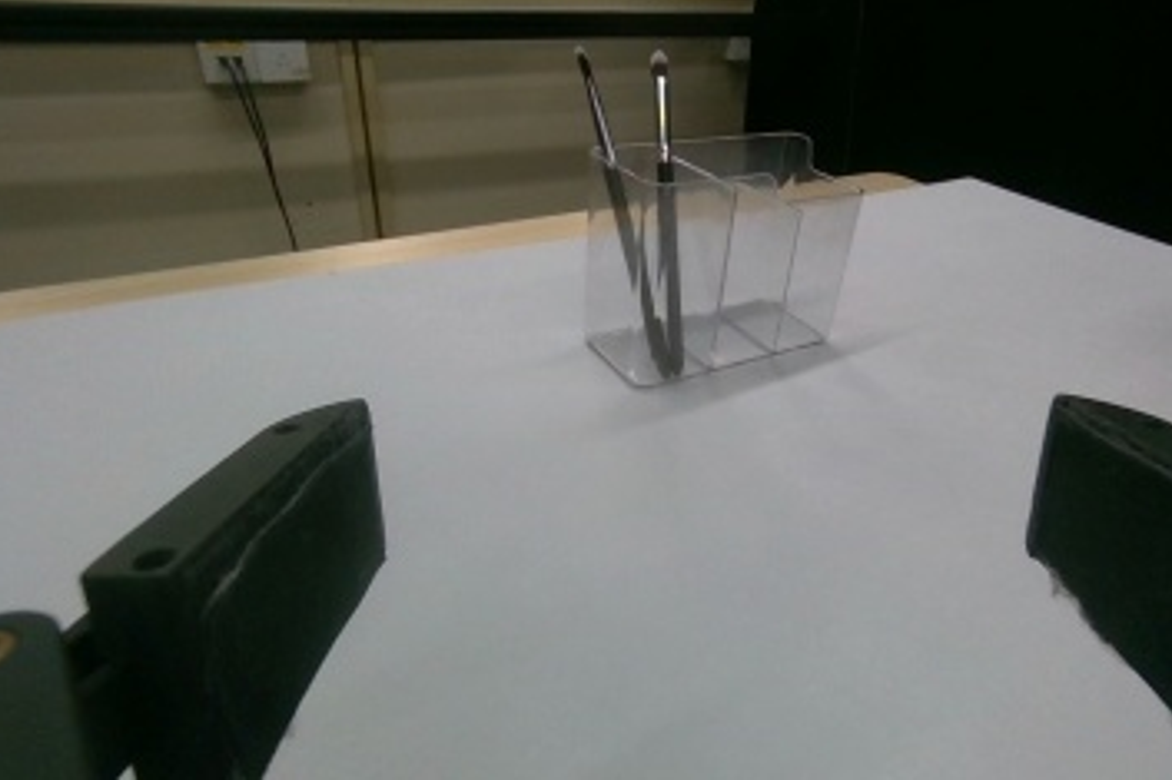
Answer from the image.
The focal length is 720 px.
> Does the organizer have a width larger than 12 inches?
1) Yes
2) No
2)
